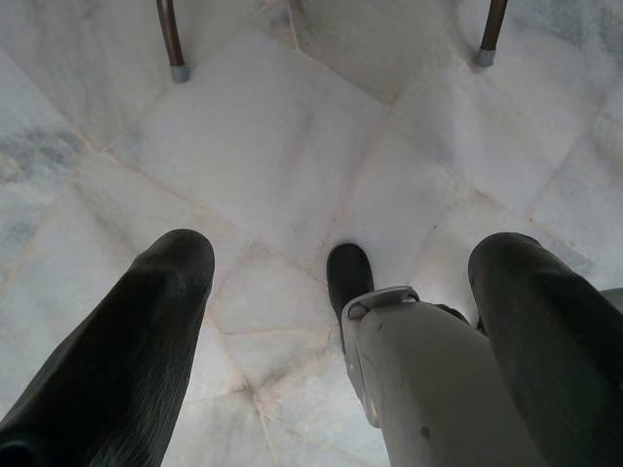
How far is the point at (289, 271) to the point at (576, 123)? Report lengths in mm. 492 mm
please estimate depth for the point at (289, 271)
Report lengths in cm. 60.7 cm
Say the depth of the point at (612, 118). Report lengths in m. 0.588 m
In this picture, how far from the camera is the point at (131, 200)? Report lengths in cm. 60.3 cm
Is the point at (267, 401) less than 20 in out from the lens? nope
